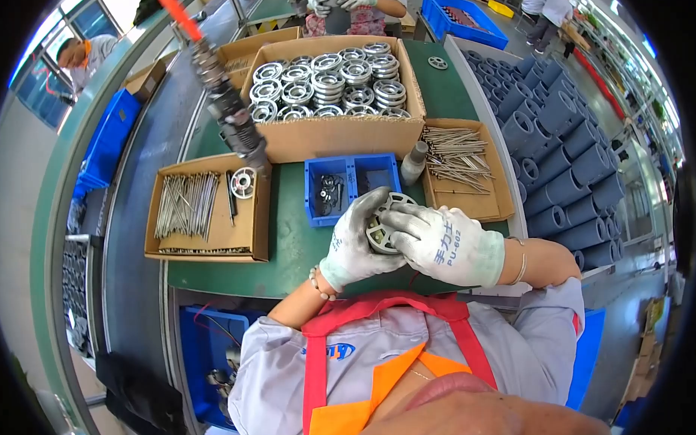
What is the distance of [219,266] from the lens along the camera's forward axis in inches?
20.61

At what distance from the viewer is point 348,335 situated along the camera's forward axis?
0.867 feet

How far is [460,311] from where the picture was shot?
0.277m

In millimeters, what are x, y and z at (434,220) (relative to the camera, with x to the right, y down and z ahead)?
(92, 3, 232)

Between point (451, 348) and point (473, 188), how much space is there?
47.1 cm

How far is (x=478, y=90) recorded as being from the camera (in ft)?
1.994

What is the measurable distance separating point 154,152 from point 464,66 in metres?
1.275

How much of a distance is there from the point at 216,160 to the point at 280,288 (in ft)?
1.302

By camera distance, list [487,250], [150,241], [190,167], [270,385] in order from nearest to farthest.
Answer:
[270,385] < [487,250] < [150,241] < [190,167]

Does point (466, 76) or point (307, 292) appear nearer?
point (307, 292)

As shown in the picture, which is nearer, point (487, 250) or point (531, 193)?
point (487, 250)

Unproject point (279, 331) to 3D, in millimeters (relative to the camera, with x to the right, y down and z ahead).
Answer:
(-109, 185, 330)

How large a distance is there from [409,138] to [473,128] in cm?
27.5

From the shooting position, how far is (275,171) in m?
0.598

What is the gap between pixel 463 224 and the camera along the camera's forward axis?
21.9 cm

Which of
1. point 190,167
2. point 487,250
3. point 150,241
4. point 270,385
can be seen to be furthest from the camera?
point 190,167

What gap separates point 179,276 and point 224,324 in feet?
1.002

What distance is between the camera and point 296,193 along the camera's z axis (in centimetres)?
58.8

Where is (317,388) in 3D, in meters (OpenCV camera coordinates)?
(-0.030, 0.173, 0.186)

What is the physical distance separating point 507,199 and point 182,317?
1.032 metres

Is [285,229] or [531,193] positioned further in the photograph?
[531,193]

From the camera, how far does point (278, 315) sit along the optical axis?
361 mm

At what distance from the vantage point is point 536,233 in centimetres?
64.2
